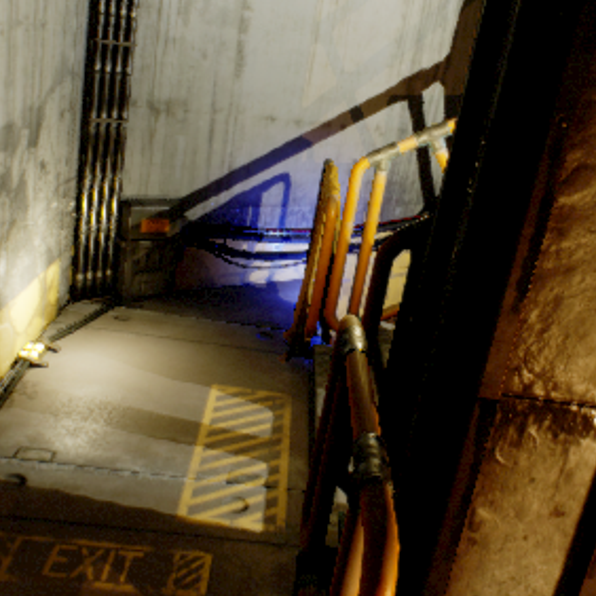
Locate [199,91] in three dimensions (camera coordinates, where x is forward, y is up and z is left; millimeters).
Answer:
(5416, 1678, 767)

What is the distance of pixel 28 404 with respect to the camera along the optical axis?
419cm

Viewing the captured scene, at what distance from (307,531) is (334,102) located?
438 centimetres

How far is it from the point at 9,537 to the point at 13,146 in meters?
2.04

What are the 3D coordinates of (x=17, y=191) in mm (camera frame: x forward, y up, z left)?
(4092, 645, 1610)

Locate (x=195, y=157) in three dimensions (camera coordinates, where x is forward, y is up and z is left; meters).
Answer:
(5.64, 1.19, 0.82)

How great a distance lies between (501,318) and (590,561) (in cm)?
88

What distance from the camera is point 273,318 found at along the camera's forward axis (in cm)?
583

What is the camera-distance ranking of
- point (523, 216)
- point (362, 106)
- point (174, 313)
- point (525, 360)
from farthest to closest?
point (362, 106), point (174, 313), point (525, 360), point (523, 216)

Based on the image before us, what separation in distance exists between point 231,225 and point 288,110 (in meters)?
1.13

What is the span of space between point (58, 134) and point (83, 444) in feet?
6.68

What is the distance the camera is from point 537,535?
82.9 inches

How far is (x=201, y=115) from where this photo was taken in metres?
5.51

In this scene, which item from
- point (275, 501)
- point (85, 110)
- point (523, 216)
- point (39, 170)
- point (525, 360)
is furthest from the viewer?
point (85, 110)

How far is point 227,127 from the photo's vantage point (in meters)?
5.68

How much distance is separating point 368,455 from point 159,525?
1945 millimetres

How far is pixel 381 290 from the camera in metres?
2.72

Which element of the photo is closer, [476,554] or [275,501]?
[476,554]

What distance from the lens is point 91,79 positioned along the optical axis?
484cm

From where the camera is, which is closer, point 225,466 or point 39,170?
point 225,466

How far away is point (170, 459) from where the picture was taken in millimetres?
3894

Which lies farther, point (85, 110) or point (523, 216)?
point (85, 110)

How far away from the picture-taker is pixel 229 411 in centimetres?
442
